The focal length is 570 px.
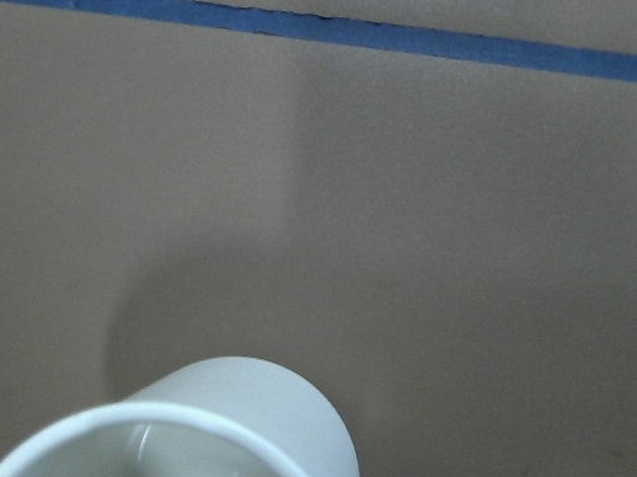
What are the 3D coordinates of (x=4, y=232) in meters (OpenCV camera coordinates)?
(-0.121, -0.002, 0.224)

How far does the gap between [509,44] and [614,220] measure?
75mm

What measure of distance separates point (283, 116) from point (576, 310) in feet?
0.424

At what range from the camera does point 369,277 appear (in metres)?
0.210

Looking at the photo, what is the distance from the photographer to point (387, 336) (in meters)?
0.209

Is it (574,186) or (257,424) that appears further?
(574,186)

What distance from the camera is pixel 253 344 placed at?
214mm

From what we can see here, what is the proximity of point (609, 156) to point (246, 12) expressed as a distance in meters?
0.145

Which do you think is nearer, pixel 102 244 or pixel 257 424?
pixel 257 424

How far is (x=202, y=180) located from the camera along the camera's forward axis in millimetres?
217

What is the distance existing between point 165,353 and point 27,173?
88 mm

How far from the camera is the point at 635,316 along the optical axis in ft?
0.659

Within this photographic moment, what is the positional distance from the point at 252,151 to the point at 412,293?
0.080 m

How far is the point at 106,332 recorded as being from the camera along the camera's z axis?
219mm

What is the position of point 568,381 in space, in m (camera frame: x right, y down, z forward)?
(0.090, 0.052, 0.203)

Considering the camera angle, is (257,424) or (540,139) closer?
(257,424)

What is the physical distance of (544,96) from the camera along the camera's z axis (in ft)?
0.676

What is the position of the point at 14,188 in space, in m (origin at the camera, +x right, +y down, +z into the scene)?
(-0.118, -0.019, 0.224)

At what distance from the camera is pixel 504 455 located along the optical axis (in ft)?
0.669

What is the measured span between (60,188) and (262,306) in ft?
0.297

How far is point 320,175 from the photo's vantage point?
0.699ft
